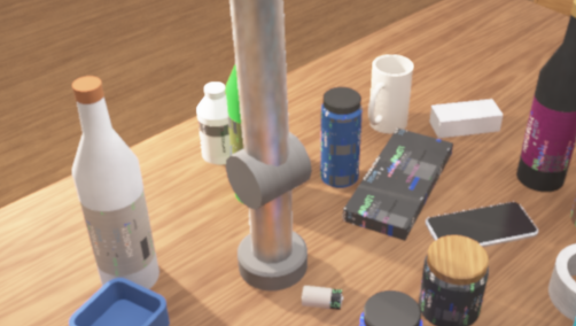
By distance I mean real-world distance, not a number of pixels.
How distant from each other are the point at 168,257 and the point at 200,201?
12.1cm

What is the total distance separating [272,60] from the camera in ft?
2.550

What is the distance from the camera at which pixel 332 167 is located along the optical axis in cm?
109.8

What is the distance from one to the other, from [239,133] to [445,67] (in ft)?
1.829

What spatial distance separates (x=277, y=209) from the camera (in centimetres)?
90.0

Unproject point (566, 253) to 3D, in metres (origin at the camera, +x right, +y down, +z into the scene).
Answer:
(0.367, 0.119, 0.940)

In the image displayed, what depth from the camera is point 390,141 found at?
1179mm

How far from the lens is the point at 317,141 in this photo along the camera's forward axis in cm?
122.4

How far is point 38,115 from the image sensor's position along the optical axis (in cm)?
255.0

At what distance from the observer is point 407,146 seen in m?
1.169

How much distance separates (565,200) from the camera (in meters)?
1.094

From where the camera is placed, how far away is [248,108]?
0.816 metres

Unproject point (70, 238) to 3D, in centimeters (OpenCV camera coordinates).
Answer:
(-30.6, 10.6, 105.5)

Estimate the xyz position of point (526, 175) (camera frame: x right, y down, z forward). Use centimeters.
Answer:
(36.9, 1.8, 111.1)
